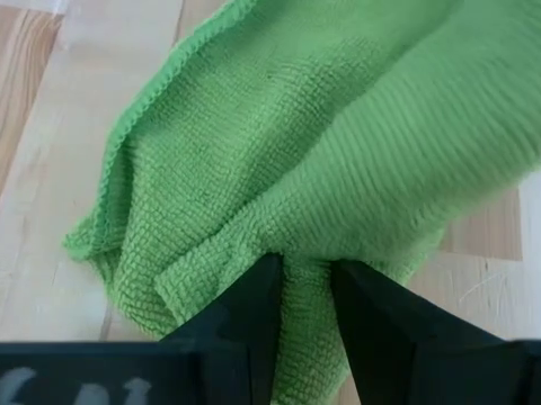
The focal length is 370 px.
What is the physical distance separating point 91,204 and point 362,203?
0.082m

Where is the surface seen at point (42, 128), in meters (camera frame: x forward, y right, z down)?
(0.119, -0.075, -0.024)

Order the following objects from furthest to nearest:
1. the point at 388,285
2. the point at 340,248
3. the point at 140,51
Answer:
the point at 140,51 > the point at 340,248 > the point at 388,285

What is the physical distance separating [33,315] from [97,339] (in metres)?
0.020

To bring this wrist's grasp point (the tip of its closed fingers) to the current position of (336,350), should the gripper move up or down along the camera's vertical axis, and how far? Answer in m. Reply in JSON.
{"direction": "down", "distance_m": 0.021}

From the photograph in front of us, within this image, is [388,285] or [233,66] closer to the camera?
[388,285]

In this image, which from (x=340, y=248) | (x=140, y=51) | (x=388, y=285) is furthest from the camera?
(x=140, y=51)

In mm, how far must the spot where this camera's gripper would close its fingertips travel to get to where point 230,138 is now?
47

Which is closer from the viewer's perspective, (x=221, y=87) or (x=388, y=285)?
(x=388, y=285)

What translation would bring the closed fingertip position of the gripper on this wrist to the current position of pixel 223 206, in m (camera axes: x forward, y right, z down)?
(0.000, -0.024, -0.019)

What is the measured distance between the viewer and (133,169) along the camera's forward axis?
0.369 ft

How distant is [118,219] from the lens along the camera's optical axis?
0.110m

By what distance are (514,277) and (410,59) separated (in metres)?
0.075

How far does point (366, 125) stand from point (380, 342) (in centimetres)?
5.8

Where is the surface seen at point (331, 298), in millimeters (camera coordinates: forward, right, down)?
(103, 17, 27)

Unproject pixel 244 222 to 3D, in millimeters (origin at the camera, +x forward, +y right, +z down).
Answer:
(106, -8, 6)

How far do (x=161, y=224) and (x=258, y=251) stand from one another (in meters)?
0.030

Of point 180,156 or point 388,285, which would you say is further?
point 180,156

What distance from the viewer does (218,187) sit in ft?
0.365

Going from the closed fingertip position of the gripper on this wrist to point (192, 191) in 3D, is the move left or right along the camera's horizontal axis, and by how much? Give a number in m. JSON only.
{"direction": "left", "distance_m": 0.034}

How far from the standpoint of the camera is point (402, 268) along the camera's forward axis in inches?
4.24

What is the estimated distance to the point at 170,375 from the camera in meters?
0.035

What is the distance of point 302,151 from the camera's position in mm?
114

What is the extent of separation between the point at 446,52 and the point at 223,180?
7.4 centimetres

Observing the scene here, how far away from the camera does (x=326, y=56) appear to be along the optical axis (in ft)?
0.383

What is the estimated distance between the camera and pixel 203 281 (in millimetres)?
102

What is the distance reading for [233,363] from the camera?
44 mm
